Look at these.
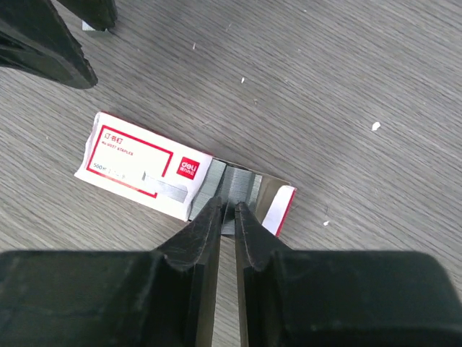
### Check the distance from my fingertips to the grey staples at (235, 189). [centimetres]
around 1.2 cm

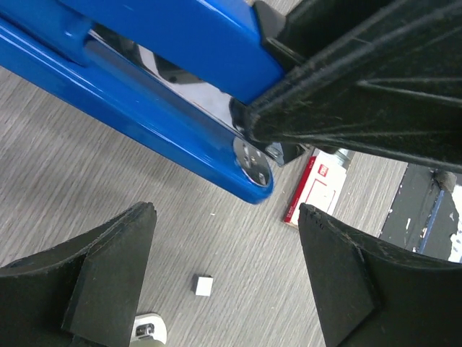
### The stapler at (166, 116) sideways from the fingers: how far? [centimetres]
left by 2.0 cm

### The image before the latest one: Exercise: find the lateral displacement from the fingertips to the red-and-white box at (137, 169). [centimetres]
left by 4.8 cm

